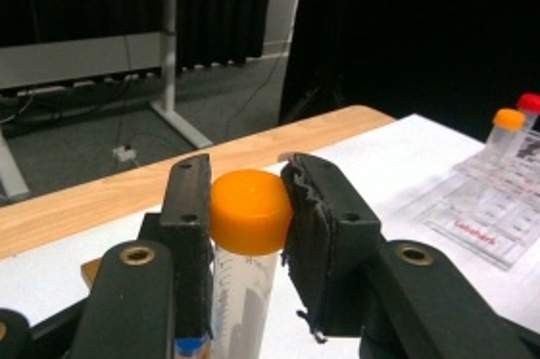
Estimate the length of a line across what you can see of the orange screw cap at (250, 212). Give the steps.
True size ≈ 2.0 cm
Edge pixels: (250, 169), (250, 254)
Size in the image = 254 − 169 = 85 px
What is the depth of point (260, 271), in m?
0.094
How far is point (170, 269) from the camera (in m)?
0.067
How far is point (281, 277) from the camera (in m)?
0.346
